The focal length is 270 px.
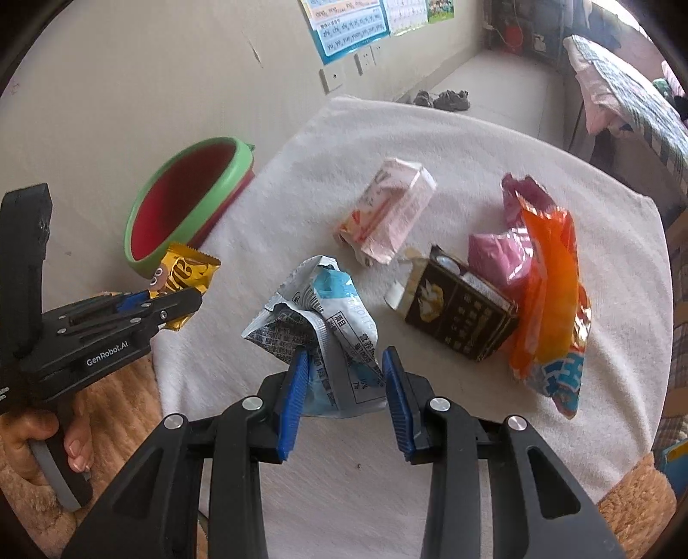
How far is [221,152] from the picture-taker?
1.143ft

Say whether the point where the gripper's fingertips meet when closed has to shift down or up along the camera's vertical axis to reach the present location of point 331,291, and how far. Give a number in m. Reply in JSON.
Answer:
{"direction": "up", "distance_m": 0.036}

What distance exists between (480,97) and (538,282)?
4.479 feet

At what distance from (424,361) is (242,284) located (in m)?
0.173

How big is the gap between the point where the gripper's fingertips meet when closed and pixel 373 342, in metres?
0.031

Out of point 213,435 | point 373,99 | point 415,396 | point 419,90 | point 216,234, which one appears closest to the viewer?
point 213,435

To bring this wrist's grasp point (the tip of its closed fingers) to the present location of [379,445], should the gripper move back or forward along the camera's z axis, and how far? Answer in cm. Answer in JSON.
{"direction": "forward", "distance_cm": 3.1}

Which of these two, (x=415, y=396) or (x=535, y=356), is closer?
(x=415, y=396)

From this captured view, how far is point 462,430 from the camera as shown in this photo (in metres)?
0.061

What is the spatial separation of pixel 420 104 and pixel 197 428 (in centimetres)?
123.6

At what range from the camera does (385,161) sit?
0.693 feet

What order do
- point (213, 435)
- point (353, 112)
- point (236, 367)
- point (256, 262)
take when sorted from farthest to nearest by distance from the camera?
point (353, 112) → point (256, 262) → point (236, 367) → point (213, 435)

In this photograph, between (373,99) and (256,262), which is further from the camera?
(373,99)

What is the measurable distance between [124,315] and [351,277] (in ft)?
0.546

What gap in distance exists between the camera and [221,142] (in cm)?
33.4

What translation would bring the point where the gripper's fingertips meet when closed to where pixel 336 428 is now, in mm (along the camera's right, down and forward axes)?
(-7, 62, 42)

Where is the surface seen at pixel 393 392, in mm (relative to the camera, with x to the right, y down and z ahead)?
(18, 37, 89)

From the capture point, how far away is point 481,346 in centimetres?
15.2

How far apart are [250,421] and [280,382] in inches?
0.90

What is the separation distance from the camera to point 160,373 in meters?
0.210

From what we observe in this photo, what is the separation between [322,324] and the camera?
0.106m

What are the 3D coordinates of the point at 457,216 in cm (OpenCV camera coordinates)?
(10.0, -6.5, 21.2)

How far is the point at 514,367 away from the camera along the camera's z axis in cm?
13.8

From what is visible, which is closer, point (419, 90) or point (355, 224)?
point (355, 224)

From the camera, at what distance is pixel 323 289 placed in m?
0.119

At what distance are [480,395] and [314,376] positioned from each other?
124 millimetres

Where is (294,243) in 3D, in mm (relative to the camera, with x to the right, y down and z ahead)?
(-46, -43, 241)
